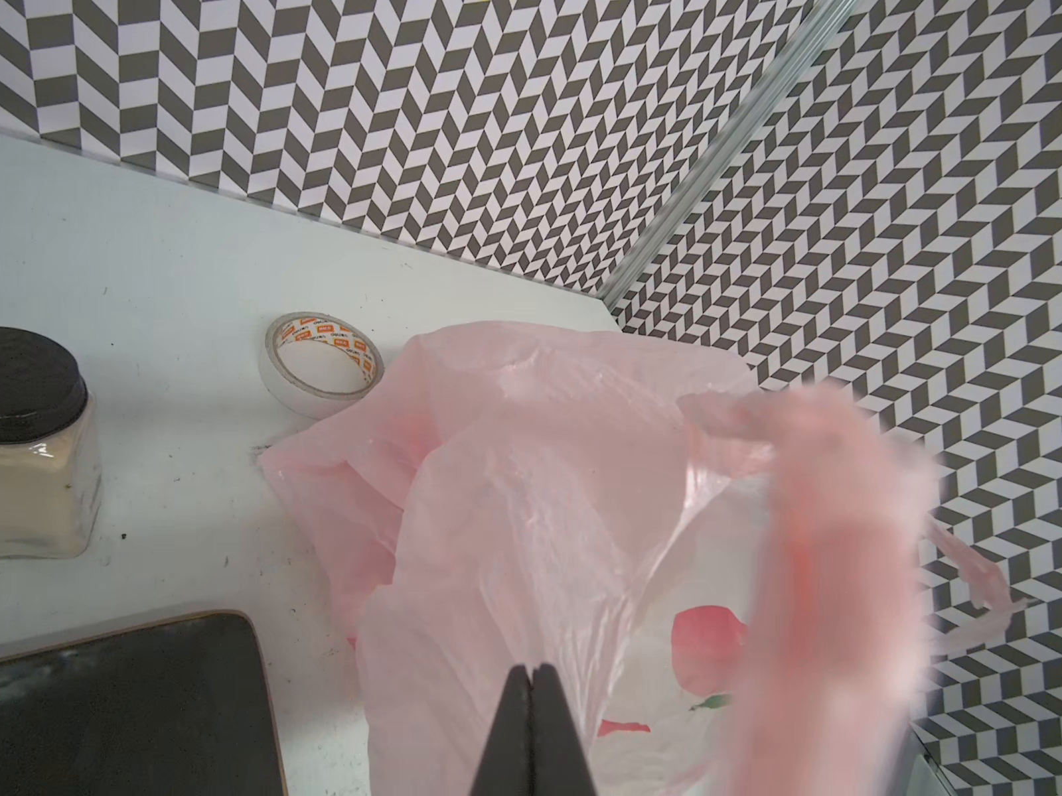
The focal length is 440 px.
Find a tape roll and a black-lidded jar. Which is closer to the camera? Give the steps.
Tape roll: pixel (321, 361), depth ≈ 38.5 cm
Black-lidded jar: pixel (0, 441), depth ≈ 16.2 cm
Depths: 16.2 < 38.5
Closer: black-lidded jar
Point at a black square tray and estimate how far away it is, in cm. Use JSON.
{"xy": [42, 710], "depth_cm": 18.3}
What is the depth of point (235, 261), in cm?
39.8
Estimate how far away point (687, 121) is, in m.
0.634
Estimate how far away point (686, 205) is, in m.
0.734
